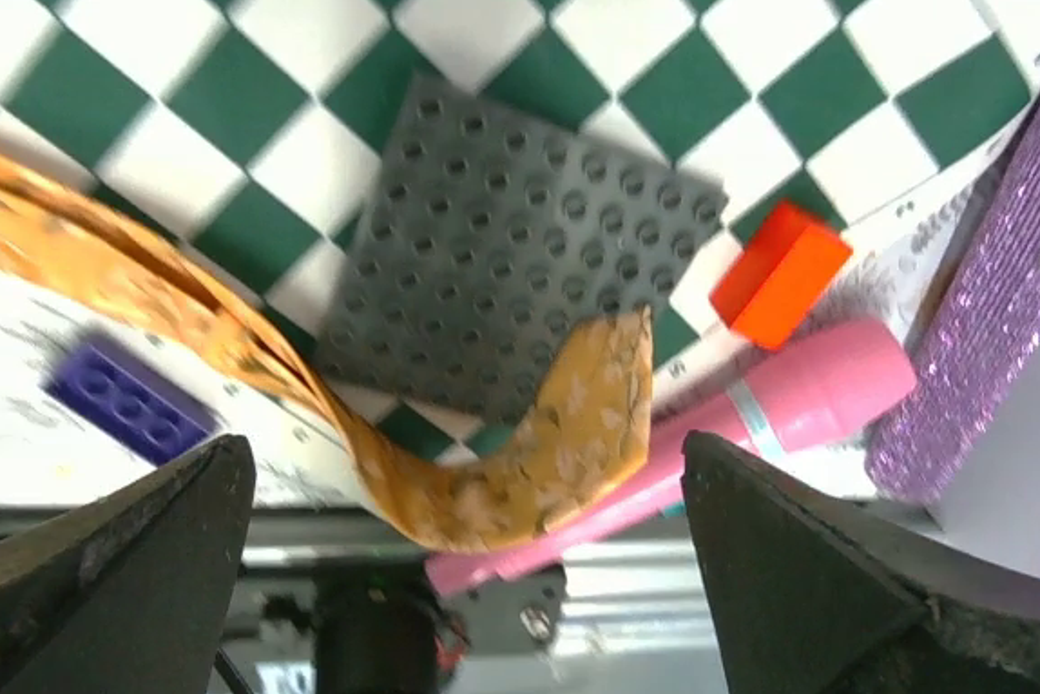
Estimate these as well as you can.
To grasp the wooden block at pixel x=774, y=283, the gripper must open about 3 centimetres.
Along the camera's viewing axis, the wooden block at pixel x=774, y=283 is 30 centimetres out.
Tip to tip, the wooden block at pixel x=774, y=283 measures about 5 centimetres.
